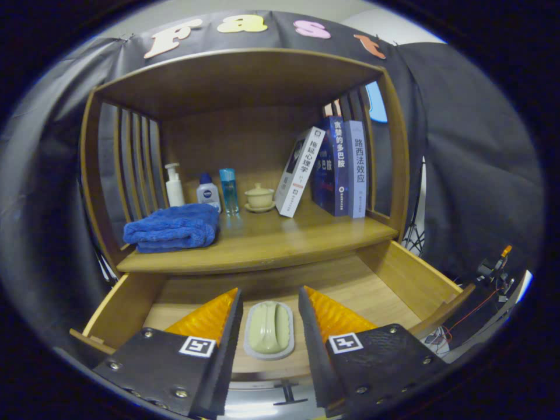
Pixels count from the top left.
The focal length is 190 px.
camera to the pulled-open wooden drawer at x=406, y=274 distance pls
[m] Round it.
Approx. 0.27 m.
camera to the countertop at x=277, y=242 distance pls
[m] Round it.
Approx. 0.33 m.
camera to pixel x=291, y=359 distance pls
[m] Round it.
Approx. 0.18 m.
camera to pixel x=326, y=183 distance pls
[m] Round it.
Approx. 0.47 m.
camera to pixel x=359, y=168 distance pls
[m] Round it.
Approx. 0.39 m.
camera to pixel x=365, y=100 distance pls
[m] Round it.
Approx. 0.35 m.
